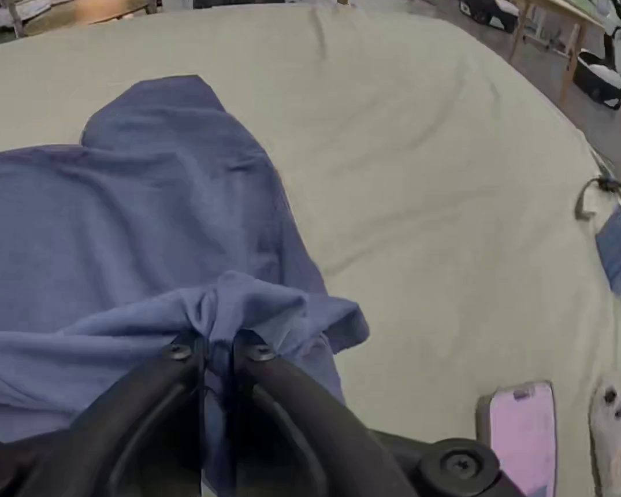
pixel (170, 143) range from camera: 29.2 cm
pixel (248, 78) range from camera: 41.8 cm
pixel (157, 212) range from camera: 25.0 cm
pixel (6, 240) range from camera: 20.9 cm
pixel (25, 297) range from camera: 19.2 cm
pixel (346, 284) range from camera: 26.5 cm
